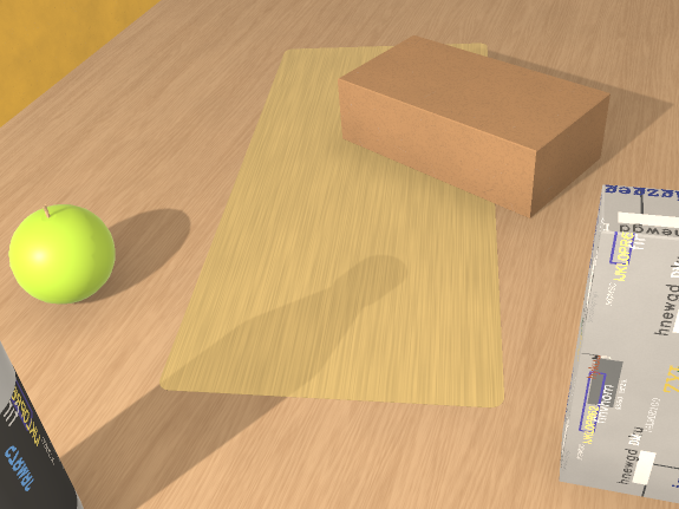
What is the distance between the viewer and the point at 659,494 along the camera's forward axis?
16.63 inches

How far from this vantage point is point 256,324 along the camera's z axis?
0.55 meters

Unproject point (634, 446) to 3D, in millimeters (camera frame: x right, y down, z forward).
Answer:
(148, 97, 404)

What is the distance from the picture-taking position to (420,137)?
65.3cm

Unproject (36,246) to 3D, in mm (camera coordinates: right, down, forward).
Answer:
(-210, -6, 536)

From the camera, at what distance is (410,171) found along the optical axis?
0.68 m

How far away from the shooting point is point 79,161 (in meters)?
0.74

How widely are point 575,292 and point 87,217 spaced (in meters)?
0.35

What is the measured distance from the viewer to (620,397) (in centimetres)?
38.4

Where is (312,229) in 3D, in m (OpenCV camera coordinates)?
(-0.022, -0.020, 0.627)

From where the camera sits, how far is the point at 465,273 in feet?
1.88

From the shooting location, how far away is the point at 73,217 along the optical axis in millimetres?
552

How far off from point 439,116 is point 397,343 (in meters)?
0.20

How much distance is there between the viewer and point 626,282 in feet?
1.11
